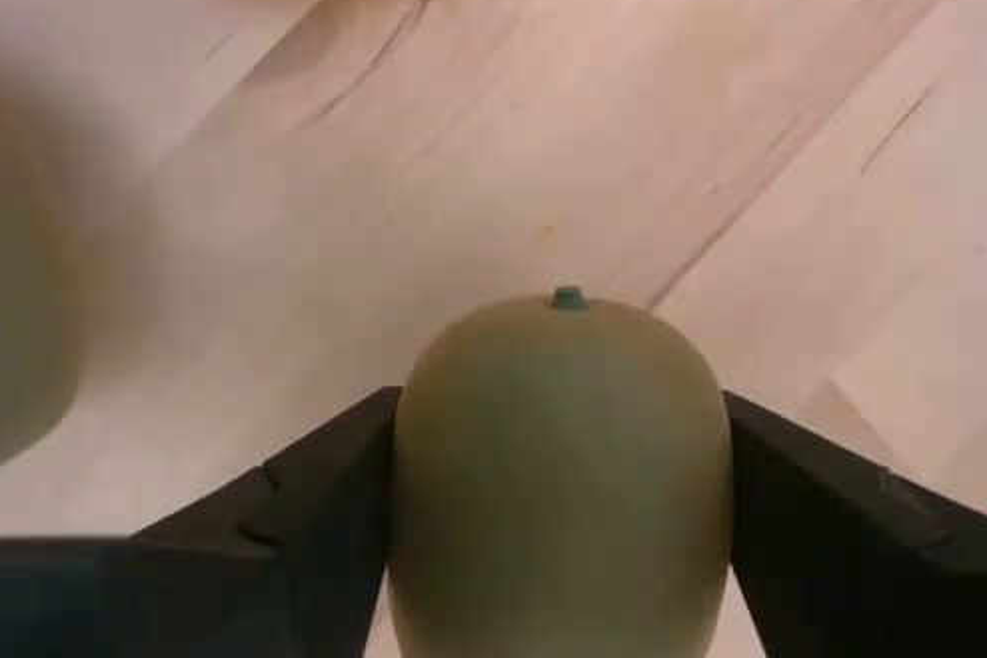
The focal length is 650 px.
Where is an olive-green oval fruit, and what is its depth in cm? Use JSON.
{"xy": [560, 547], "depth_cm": 7.8}
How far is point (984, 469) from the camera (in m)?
0.17
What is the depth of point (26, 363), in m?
0.09
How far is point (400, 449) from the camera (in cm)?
9.0
